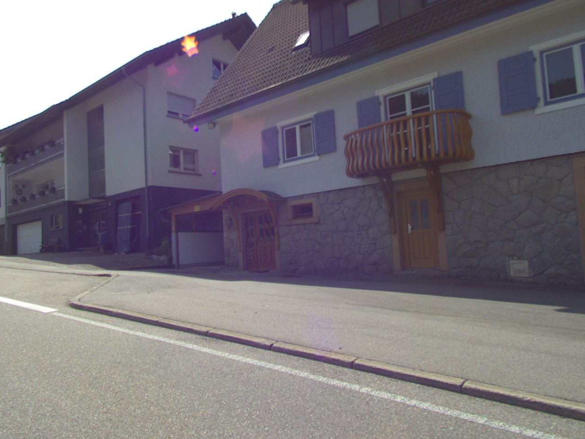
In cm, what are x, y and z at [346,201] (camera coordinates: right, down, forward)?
(149, -50, 1320)

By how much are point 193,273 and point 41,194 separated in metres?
16.0

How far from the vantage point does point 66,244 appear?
23.7m

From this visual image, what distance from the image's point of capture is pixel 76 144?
24.5 metres

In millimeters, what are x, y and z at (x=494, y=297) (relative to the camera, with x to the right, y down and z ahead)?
(3708, 1414, 9069)

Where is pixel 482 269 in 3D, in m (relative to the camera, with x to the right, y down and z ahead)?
(4.27, 1.11, 11.06)

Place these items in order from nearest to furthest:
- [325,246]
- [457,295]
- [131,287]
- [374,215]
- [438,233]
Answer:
[457,295]
[131,287]
[438,233]
[374,215]
[325,246]

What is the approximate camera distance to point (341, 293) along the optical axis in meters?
9.94

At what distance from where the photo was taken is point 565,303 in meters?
8.32

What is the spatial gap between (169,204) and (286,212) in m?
9.13

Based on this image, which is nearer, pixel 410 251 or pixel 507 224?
pixel 507 224

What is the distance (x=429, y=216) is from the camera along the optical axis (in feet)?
39.3

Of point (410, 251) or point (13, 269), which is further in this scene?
point (13, 269)

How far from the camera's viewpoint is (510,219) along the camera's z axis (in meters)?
10.7

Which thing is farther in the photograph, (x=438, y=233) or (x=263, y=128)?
(x=263, y=128)

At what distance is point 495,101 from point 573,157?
6.51 ft

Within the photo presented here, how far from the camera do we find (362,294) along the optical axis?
9661mm

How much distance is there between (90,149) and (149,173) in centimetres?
676

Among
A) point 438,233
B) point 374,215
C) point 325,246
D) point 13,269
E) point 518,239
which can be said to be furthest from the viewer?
point 13,269

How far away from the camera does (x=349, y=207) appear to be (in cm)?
1314

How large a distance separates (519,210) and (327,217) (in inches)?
192

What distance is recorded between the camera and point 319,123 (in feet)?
45.0

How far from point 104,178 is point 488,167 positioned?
19.5 m
